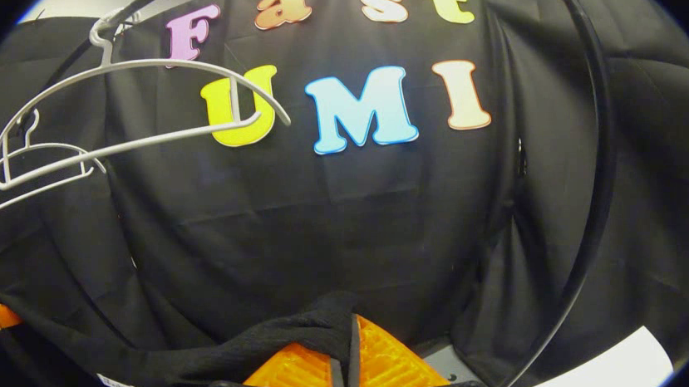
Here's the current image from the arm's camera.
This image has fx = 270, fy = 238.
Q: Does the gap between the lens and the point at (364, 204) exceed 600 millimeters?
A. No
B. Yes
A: B
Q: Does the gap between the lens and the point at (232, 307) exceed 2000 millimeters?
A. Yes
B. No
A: B
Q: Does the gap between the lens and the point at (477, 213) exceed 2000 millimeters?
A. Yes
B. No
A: B
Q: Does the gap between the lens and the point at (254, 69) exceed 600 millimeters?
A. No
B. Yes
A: B
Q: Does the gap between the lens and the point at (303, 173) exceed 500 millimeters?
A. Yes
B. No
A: A
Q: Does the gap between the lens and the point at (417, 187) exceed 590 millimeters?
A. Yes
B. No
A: A
